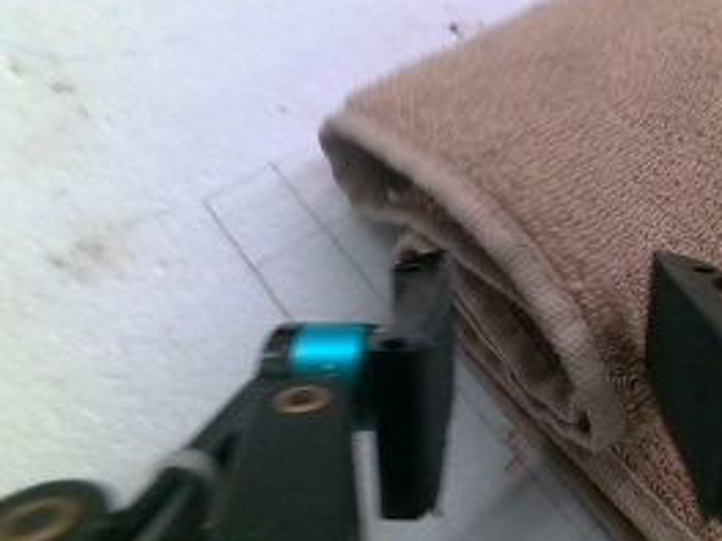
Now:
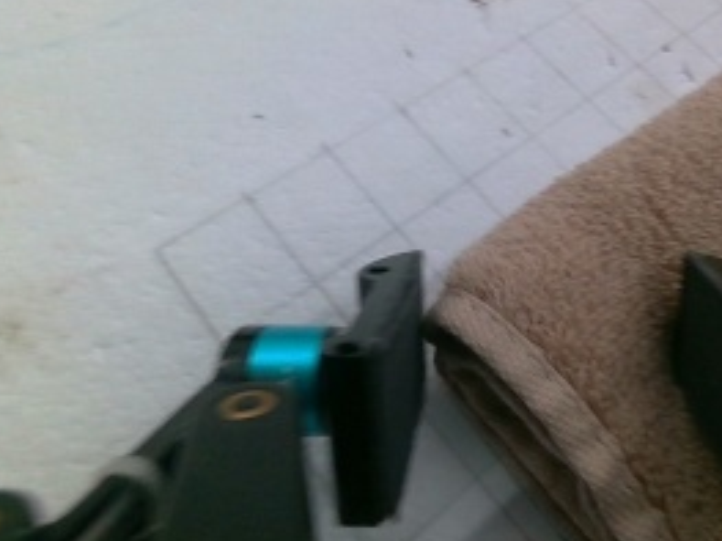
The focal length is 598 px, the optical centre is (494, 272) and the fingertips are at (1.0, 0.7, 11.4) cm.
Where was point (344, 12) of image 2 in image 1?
[352, 36]
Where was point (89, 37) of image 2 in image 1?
[155, 48]
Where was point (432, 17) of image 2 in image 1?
[421, 43]
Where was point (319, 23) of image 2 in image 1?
[332, 44]
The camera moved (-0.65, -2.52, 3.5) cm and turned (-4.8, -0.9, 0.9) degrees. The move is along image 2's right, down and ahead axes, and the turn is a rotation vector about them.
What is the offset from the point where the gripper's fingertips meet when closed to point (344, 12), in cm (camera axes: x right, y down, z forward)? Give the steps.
Match in image 1: (352, 36)
Lens distortion: small
With the camera's turn undone = (352, 36) rotated by (4.8, 0.9, -0.9) degrees = (353, -21)
Parallax in y = -21 - 12 = -33 px
Pixels from centre = -21 - 272 = -293 px
Depth = (focal length × move down - pixels from centre × move ahead) / parallax = (598 × (-2.52) - (-293) × 3.5) / (-33) = (-1506.96 - (-1025.5)) / (-33) = -481.46 / (-33) = 14.6 cm
Right of the camera = (x - centre x) × depth / focal length = (344 - 494) × 14.6 / 598 = -3.7 cm
Down from the camera = (y - centre y) × depth / focal length = (12 - 272) × 14.6 / 598 = -6.3 cm
From the fingertips = (right, down, depth) - fingertips = (-3.7, -6.3, 14.6) - (1.0, 0.7, 11.4) = (-4.7, -7.0, 3.2) cm
Between the fingers? no
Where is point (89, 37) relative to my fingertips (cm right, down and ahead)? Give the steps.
Match in image 1: (155, 48)
Lens distortion: small
With the camera's turn undone = (155, 48) rotated by (4.8, 0.9, -0.9) degrees = (152, -3)
Parallax in x = 152 - 89 = 63 px
Pixels from centre = 152 - 494 = -342 px
Depth = (focal length × move right - pixels from centre × move ahead) / parallax = (598 × (-0.65) - (-342) × 3.5) / 63 = (-388.7 - (-1197)) / 63 = 808.3 / 63 = 12.8 cm
Right of the camera ≈ -8.8 cm
Down from the camera ≈ -5.1 cm
From the fingertips = (right, down, depth) - fingertips = (-8.8, -5.1, 12.8) - (1.0, 0.7, 11.4) = (-9.8, -5.8, 1.4) cm
Between the fingers? no
